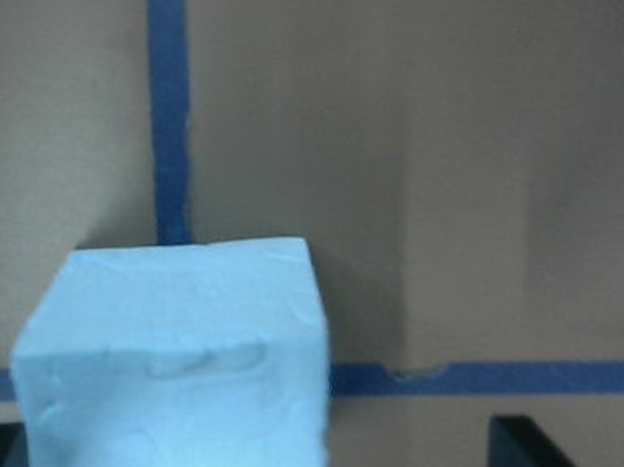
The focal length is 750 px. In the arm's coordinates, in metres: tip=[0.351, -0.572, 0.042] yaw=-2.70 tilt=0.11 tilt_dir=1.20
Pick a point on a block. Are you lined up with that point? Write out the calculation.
Block: at (170, 363)
Spot straight below the gripper: (254, 441)
Gap right in the image ≈ -0.016 m
Gap up in the image ≈ 0.025 m
Image right, in the arm's axes = (cos(yaw), sin(yaw)) = (cos(-2.70), sin(-2.70)) = (-0.904, -0.427)
Image up, in the arm's axes = (-sin(yaw), cos(yaw)) = (0.427, -0.904)
Move = gap right · image right + gap up · image up = -0.016 · (-0.904, -0.427) + 0.025 · (0.427, -0.904) = (0.025, -0.016) m
New position = tip + move = (0.351, -0.572) + (0.025, -0.016) = (0.376, -0.588) m
Length of the move = √(0.025² + (-0.016)²) = 0.030 m
Lined up (within 0.02 m)? 0.030 ≥ 0.02, so no
